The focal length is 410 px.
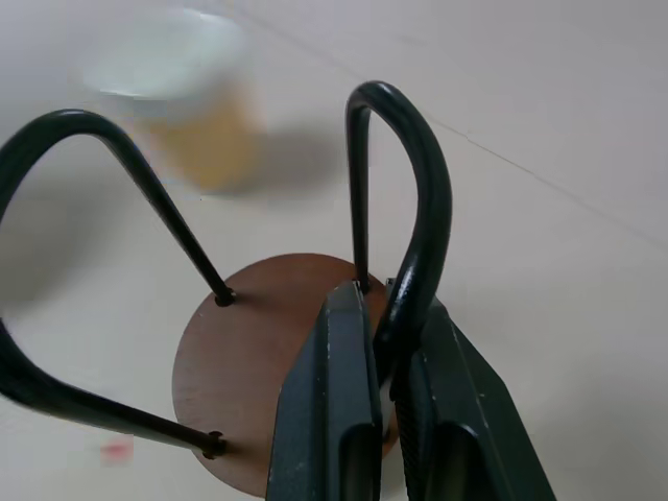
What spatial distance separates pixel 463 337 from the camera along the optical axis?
7.0 centimetres

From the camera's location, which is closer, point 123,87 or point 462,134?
point 123,87

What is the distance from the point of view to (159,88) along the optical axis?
0.21 metres

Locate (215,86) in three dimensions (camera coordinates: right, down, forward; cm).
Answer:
(-6.0, -8.7, 21.8)

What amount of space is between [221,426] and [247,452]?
0.01m

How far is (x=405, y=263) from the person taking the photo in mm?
66

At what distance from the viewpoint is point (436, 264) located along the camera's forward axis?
0.211 ft

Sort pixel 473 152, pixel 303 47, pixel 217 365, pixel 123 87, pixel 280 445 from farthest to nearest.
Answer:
pixel 303 47 → pixel 473 152 → pixel 123 87 → pixel 217 365 → pixel 280 445

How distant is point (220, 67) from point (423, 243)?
194mm

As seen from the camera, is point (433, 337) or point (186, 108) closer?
point (433, 337)

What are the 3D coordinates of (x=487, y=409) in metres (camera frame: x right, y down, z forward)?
(0.023, 0.023, 0.060)

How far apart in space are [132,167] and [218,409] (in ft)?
0.24

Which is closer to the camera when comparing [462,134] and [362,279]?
[362,279]

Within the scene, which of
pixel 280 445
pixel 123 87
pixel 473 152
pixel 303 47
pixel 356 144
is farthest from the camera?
pixel 303 47

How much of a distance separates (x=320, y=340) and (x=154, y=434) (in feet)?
0.16

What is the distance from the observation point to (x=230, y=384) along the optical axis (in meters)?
0.12

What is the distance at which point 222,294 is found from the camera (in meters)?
0.13

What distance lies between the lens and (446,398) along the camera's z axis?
0.06m

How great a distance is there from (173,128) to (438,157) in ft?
0.66

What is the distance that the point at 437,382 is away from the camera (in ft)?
0.20

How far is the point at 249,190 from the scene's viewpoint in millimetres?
267

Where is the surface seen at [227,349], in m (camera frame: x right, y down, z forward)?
(-0.032, 0.031, 0.131)
